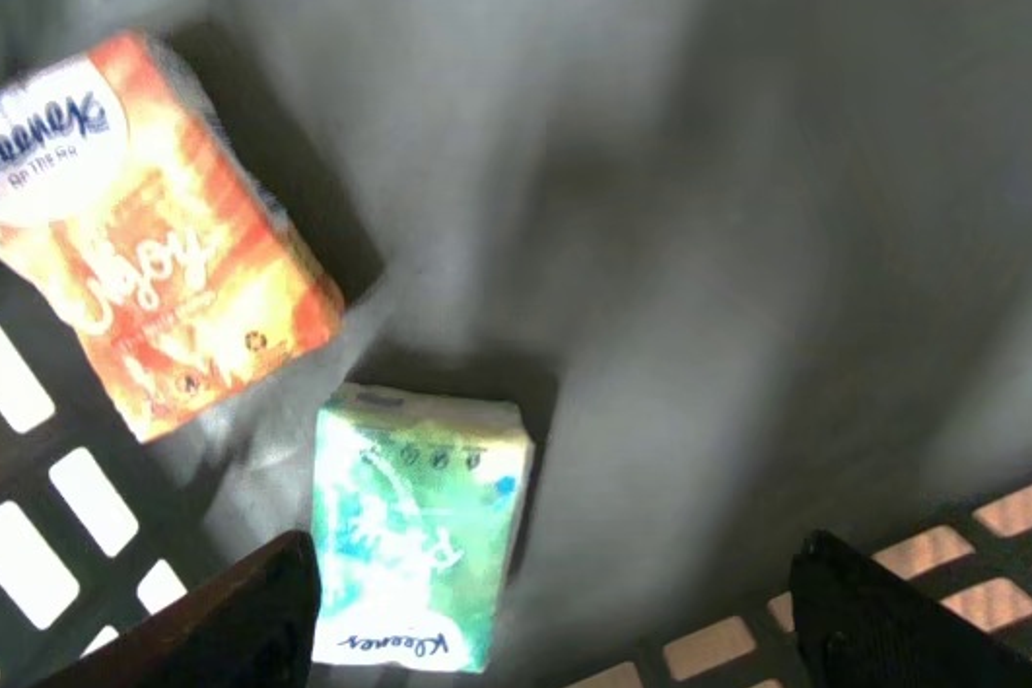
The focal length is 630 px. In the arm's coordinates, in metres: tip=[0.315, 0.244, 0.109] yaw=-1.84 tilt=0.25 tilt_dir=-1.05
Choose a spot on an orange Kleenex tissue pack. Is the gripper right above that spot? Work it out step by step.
Orange Kleenex tissue pack: at (86, 175)
Going straight down, the gripper lands at: (490, 376)
Gap right in the image ≈ -0.083 m
Gap up in the image ≈ 0.056 m
Image right, in the arm's axes = (cos(yaw), sin(yaw)) = (cos(-1.84), sin(-1.84)) = (-0.266, -0.964)
Image up, in the arm's axes = (-sin(yaw), cos(yaw)) = (0.964, -0.266)
Move = gap right × image right + gap up × image up = -0.083 × (-0.266, -0.964) + 0.056 × (0.964, -0.266) = (0.076, 0.065) m
New position = tip + move = (0.315, 0.244) + (0.076, 0.065) = (0.391, 0.309) m
Distance to move = √(0.076² + 0.065²) = 0.100 m
Lined up (within 0.02 m)? 0.100 ≥ 0.02, so no
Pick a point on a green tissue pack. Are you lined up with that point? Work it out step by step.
Green tissue pack: at (422, 453)
Going straight down, the gripper lands at: (490, 376)
Gap right in the image ≈ -0.019 m
Gap up in the image ≈ -0.010 m
Image right, in the arm's axes = (cos(yaw), sin(yaw)) = (cos(-1.84), sin(-1.84)) = (-0.266, -0.964)
Image up, in the arm's axes = (-sin(yaw), cos(yaw)) = (0.964, -0.266)
Move = gap right × image right + gap up × image up = -0.019 × (-0.266, -0.964) + (-0.010) × (0.964, -0.266) = (-0.005, 0.021) m
New position = tip + move = (0.315, 0.244) + (-0.005, 0.021) = (0.310, 0.265) m
Distance to move = √((-0.005)² + 0.021²) = 0.022 m
Lined up (within 0.02 m)? 0.022 ≥ 0.02, so no
